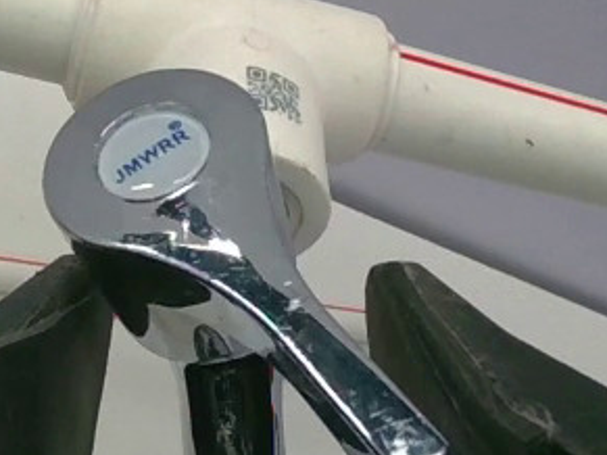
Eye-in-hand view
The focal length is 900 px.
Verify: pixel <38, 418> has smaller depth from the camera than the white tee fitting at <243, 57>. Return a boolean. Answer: true
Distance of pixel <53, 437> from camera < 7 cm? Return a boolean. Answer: false
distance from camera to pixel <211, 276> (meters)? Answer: Looks like 0.100 m.
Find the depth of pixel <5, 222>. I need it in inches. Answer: I'd estimate 23.3 in.
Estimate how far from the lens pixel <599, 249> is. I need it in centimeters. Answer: Roughly 72.0 cm.
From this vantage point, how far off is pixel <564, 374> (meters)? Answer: About 0.092 m from the camera.
